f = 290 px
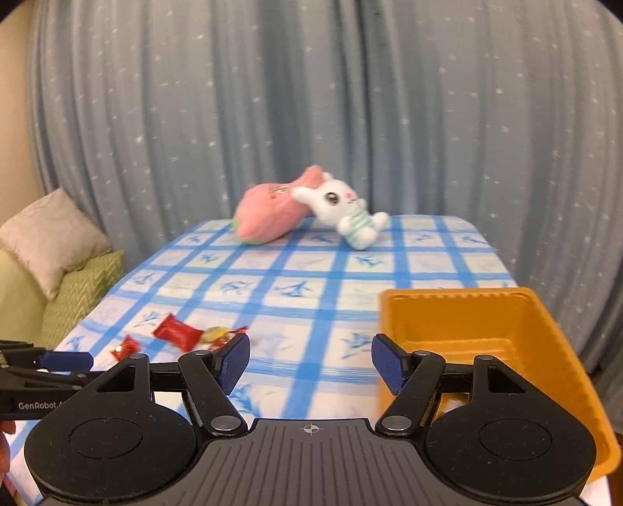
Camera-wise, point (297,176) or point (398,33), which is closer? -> point (398,33)
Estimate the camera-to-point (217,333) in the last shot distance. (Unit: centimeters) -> 37.1
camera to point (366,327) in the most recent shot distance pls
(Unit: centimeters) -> 37.9
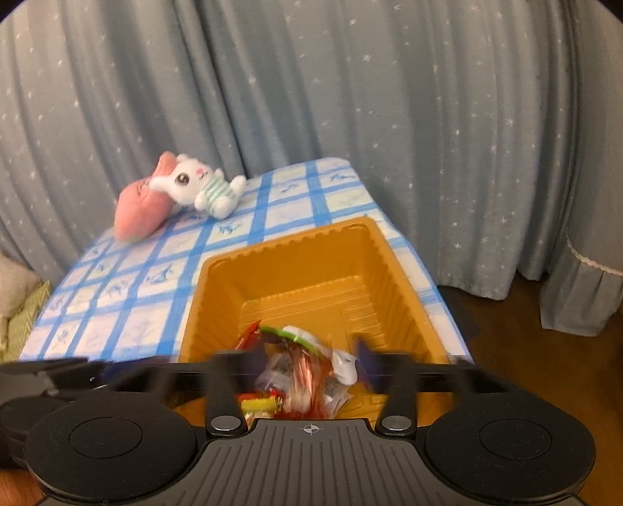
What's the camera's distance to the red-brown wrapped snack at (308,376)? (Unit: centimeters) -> 21.9
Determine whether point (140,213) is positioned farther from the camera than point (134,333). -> Yes
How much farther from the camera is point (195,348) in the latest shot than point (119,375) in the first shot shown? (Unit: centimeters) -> 17.0
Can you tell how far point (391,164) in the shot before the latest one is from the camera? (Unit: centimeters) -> 71.5
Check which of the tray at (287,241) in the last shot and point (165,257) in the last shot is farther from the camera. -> point (165,257) in the last shot
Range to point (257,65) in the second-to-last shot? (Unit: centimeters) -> 65.6
